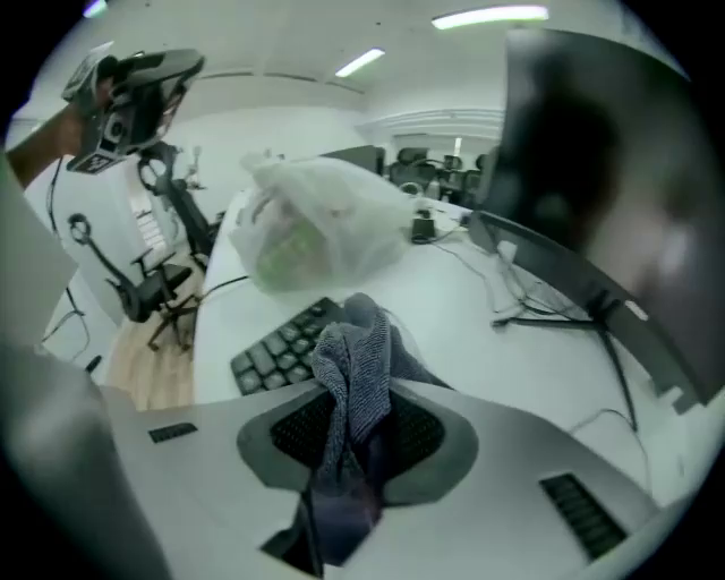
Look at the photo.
Question: How much distance separates the camera from the surface at (228, 265)?
Answer: 0.318 meters

Question: Tell which is farther away: the surface at (458, 334) or the surface at (350, 247).
Answer: the surface at (350, 247)

Question: Given 0.1 meters, is the surface at (408, 263) nearer the camera than that? Answer yes or no.
Answer: no

Question: The surface at (421, 165) or the surface at (317, 184): which one is nearer the camera?
Answer: the surface at (317, 184)

Question: Give me the range from the camera to the surface at (437, 341).
Answer: 0.187 meters

Question: Distance of the surface at (317, 184) relative to the surface at (350, 247)?
Answer: 0.093 meters

